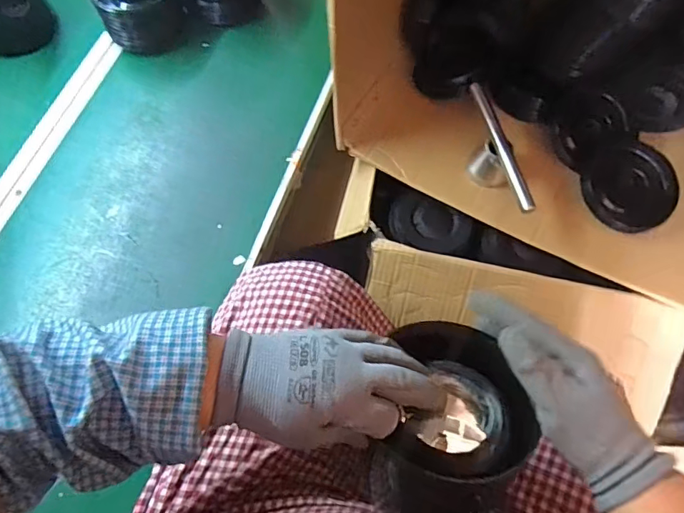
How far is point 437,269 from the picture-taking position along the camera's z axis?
65.9 centimetres

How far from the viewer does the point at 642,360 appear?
64.2cm

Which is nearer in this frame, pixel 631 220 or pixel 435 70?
pixel 631 220

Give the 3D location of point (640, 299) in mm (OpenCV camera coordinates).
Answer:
(376, 55, 623)

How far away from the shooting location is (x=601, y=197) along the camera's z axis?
2.156 feet

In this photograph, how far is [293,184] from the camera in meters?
0.676

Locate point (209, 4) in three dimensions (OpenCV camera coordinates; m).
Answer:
(-0.211, -0.399, 0.752)

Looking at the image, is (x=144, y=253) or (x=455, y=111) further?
(x=455, y=111)

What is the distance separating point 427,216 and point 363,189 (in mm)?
101

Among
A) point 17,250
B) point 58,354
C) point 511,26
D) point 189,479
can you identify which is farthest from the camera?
point 511,26

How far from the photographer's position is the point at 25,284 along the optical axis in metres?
0.587

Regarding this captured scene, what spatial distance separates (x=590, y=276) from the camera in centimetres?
63.4

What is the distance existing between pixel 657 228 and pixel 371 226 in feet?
1.218

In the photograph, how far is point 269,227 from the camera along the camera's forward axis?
0.632 metres

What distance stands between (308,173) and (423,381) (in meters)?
0.535

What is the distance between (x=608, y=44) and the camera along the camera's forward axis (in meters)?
0.667

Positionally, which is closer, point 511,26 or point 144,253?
point 144,253

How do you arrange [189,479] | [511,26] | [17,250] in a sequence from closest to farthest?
[189,479]
[17,250]
[511,26]

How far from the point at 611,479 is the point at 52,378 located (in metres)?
0.351

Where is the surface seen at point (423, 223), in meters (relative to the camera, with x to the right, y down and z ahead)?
(0.117, -0.048, 0.703)

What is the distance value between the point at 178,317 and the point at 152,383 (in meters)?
0.050

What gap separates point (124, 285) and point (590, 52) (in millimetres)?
701

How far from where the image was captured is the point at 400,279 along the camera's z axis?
66.9cm
